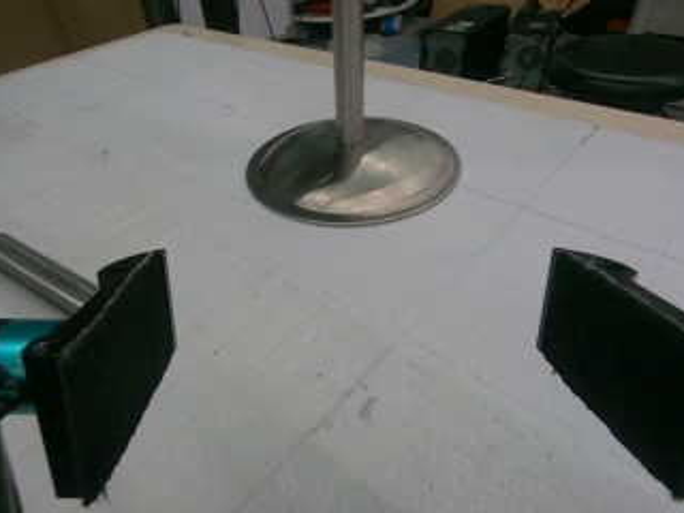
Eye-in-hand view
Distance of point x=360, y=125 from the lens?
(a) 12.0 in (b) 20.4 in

a

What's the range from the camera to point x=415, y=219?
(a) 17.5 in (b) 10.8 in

b

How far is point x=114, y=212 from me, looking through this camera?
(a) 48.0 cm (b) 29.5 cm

b

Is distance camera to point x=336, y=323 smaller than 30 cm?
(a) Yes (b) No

a

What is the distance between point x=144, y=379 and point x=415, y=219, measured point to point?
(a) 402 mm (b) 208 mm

b

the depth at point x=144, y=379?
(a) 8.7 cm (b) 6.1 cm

a

